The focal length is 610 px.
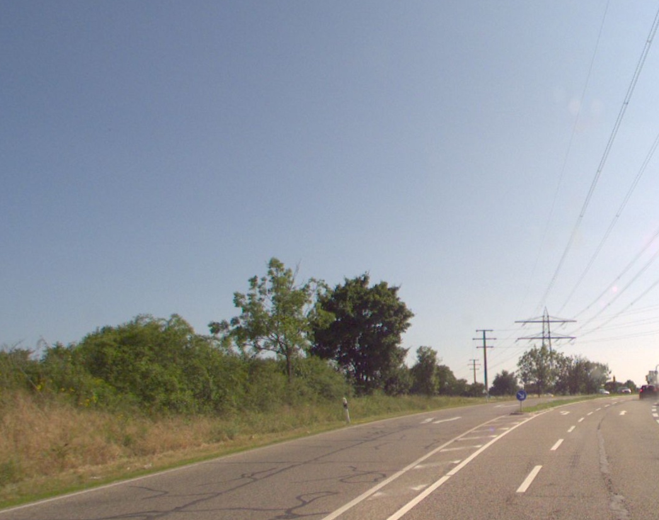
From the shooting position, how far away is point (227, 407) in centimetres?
2338

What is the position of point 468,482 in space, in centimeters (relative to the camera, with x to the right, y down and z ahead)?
(209, 343, 924)

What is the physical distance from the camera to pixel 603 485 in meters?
8.02

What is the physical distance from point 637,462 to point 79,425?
13.2m

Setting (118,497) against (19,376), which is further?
(19,376)

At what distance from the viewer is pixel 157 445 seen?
58.2 ft

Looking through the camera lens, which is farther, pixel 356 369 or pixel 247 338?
pixel 356 369

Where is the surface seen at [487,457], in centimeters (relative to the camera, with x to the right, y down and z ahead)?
(324, 408, 1241)

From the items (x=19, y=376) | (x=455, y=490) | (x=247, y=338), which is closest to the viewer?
(x=455, y=490)

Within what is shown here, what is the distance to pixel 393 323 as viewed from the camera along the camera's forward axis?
39846 millimetres

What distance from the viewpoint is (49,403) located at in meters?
17.1

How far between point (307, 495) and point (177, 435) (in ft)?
35.4

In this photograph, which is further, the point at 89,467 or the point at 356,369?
the point at 356,369

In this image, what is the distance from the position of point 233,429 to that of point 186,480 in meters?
9.66

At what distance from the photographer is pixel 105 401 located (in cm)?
1917

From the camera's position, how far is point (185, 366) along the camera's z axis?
2310 centimetres

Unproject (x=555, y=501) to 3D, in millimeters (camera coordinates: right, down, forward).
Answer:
(2760, 2976, 7051)

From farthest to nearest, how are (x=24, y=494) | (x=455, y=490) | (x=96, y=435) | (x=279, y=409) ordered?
1. (x=279, y=409)
2. (x=96, y=435)
3. (x=24, y=494)
4. (x=455, y=490)

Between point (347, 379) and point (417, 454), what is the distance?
26.7 meters

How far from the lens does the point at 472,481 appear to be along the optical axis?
30.3ft

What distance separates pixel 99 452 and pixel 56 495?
509cm

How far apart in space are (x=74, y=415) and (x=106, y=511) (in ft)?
29.7

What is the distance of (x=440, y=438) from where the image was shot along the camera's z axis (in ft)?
59.2
